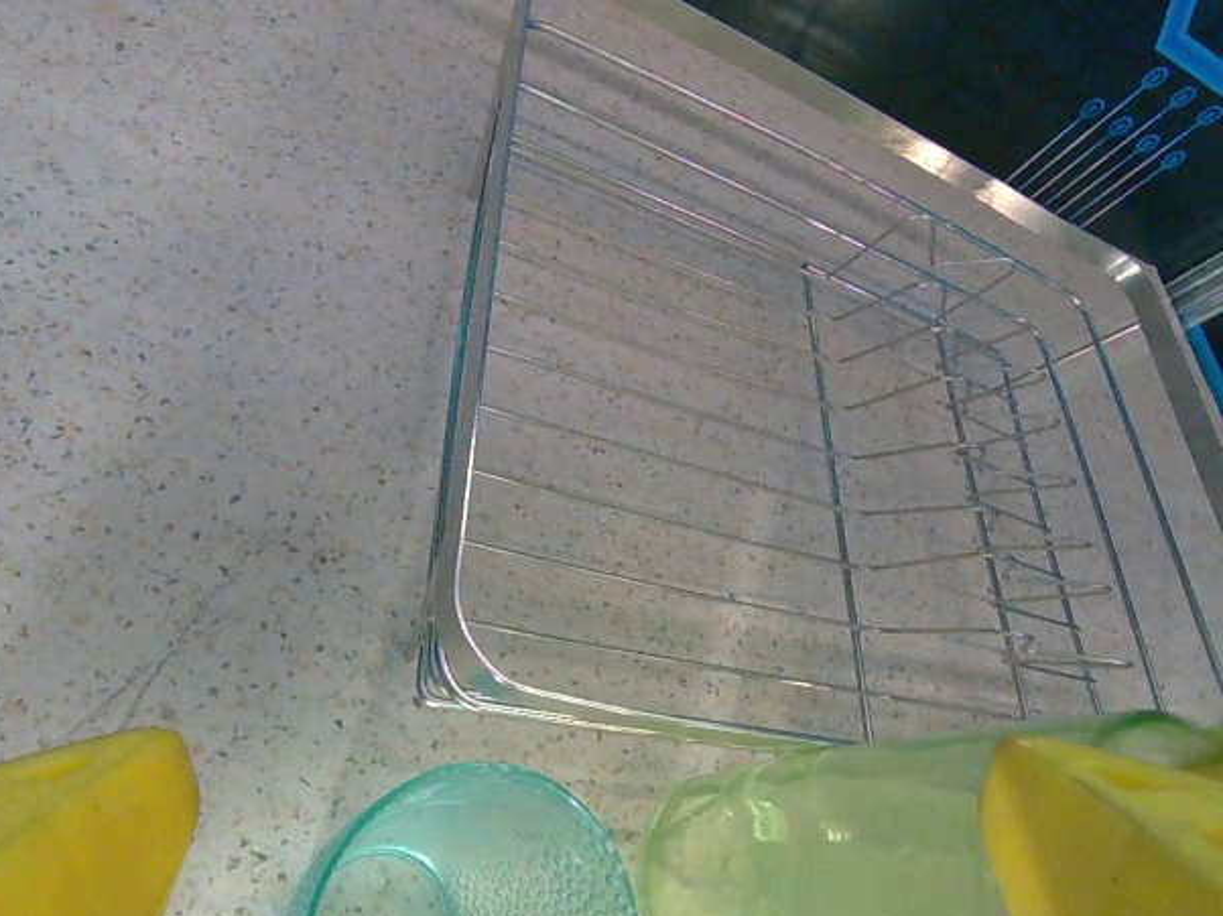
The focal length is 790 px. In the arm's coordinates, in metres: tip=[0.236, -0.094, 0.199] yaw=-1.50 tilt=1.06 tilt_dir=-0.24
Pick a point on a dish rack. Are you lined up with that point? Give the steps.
Dish rack: pixel (768, 496)
Going straight down, the gripper lands at: (290, 861)
Error right in the picture ≈ 0.204 m
Error up in the picture ≈ 0.177 m
Picture right, in the arm's axes = (cos(yaw), sin(yaw)) = (cos(-1.50), sin(-1.50)) = (0.071, -0.997)
Picture up, in the arm's axes = (-sin(yaw), cos(yaw)) = (0.997, 0.071)
Move = error right × picture right + error up × picture up = 0.204 × (0.071, -0.997) + 0.177 × (0.997, 0.071) = (0.191, -0.191) m
New position = tip + move = (0.236, -0.094) + (0.191, -0.191) = (0.427, -0.285) m
Distance to move = √(0.191² + (-0.191)²) = 0.270 m
Lined up (within 0.02 m)? 0.270 ≥ 0.02, so no
